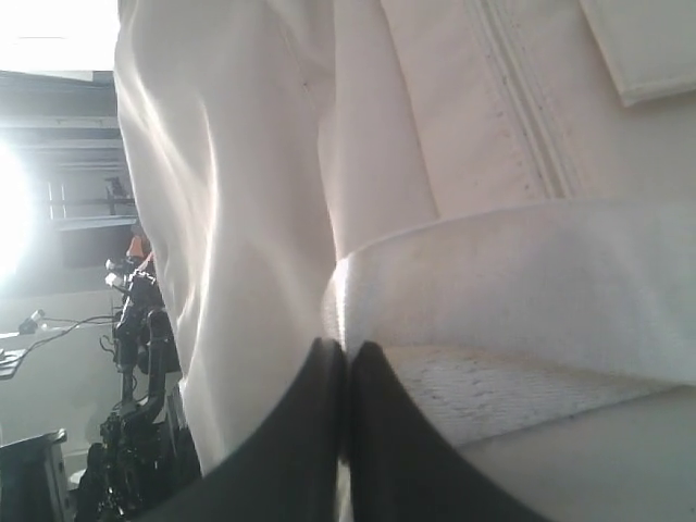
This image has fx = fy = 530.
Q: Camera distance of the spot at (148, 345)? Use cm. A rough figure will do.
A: Approximately 160 centimetres.
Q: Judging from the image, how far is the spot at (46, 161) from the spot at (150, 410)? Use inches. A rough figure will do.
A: Approximately 81 inches.
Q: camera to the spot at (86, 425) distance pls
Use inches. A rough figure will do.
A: Approximately 79 inches.
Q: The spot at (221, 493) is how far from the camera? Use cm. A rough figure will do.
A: Approximately 6 centimetres.
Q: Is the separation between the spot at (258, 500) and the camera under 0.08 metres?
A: Yes.
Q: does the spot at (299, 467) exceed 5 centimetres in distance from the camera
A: Yes.
